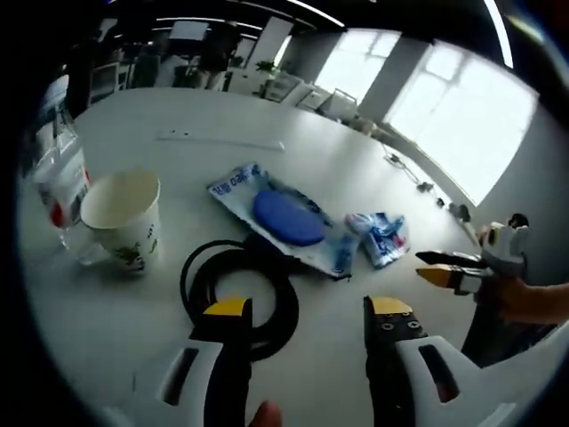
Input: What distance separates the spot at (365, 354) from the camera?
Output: That's 16.2 cm.
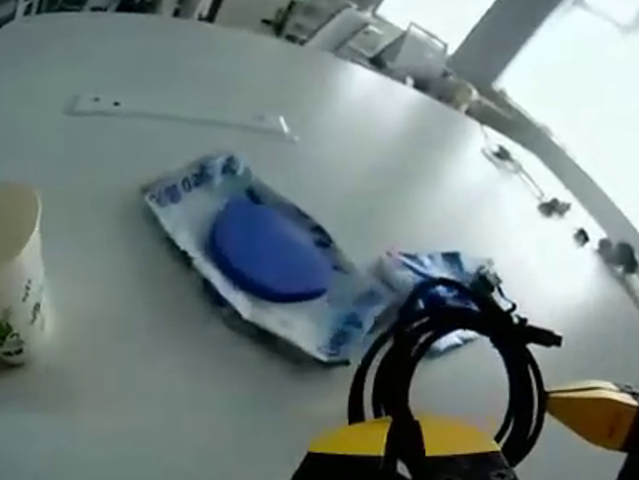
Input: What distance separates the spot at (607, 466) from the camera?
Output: That's 22.1 cm.
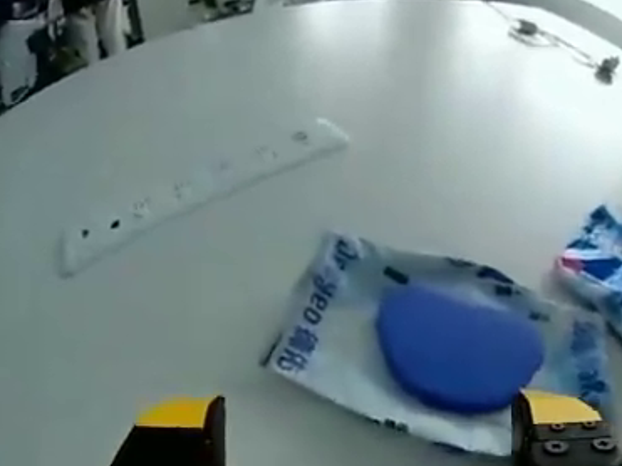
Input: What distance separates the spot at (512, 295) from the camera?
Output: That's 21.5 cm.
